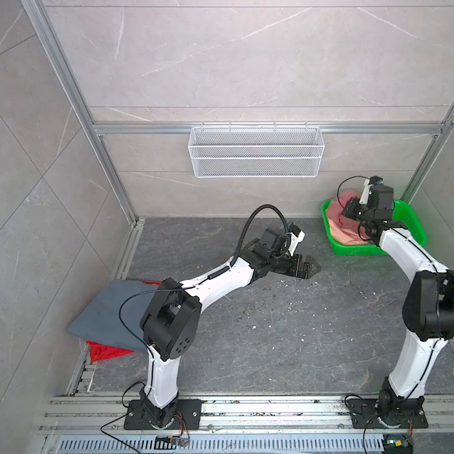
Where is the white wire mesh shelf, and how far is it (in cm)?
(237, 156), 95.5 cm
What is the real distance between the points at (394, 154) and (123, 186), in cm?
107.2
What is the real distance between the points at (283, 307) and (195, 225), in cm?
52.6
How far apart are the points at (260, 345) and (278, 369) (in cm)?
8.6
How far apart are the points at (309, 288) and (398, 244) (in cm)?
43.0
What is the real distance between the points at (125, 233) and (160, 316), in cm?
82.5
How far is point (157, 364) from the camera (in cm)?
54.7
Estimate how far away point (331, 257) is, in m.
1.099
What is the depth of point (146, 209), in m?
1.236
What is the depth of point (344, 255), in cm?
109.9
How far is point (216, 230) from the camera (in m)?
1.191
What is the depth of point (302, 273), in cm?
77.3
